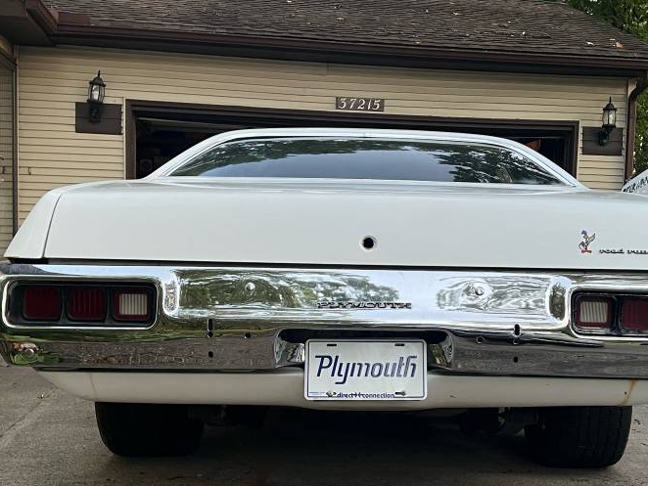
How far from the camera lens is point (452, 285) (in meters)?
2.30

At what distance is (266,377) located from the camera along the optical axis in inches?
91.1

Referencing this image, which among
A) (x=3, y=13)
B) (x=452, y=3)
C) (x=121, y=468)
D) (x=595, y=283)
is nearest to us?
(x=595, y=283)

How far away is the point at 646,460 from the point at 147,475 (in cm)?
236

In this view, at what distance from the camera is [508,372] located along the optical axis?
7.51 ft

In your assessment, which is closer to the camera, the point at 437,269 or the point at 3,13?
the point at 437,269

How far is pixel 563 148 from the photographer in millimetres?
11027

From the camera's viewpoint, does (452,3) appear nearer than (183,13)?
No

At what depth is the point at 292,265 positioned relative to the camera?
7.59ft

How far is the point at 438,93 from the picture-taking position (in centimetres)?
1053

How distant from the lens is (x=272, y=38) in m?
10.0

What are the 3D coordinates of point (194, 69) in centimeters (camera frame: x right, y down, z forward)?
(-163, -219, 1027)

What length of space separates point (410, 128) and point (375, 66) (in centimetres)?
106

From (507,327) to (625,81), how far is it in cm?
945

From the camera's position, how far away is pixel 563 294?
7.50ft

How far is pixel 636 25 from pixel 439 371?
2012 cm

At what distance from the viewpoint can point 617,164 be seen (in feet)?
35.1

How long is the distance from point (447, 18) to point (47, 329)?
34.2ft

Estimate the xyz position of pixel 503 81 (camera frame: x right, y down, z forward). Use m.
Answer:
(2.42, -2.16, 10.58)

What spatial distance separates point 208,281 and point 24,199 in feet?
28.1

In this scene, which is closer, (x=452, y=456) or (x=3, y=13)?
(x=452, y=456)

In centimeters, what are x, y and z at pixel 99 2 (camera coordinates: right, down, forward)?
(-294, -315, 1079)

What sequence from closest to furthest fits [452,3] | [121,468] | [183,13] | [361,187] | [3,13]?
[361,187] < [121,468] < [3,13] < [183,13] < [452,3]
